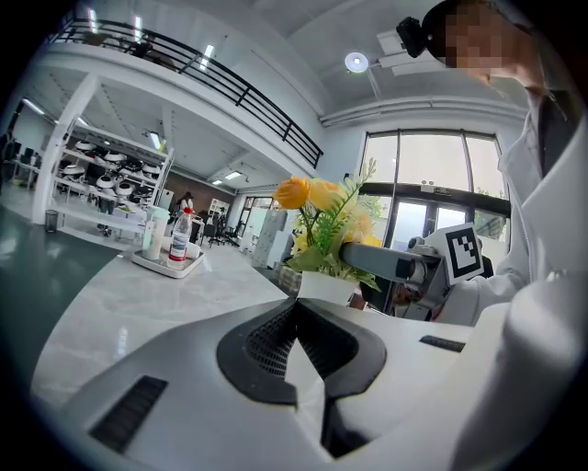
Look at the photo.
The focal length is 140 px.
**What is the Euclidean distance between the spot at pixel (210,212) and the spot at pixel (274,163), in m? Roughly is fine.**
4.99 m

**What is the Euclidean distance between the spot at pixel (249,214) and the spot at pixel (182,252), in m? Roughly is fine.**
6.16 m

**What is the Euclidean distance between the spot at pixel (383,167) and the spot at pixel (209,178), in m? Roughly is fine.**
6.65 m

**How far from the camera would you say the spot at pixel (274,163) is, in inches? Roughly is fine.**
The camera is 114 in from the spot at pixel (274,163).

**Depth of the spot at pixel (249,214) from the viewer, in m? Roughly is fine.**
It's 6.25 m away.

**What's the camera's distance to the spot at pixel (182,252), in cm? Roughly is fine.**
I'd say 41 cm.

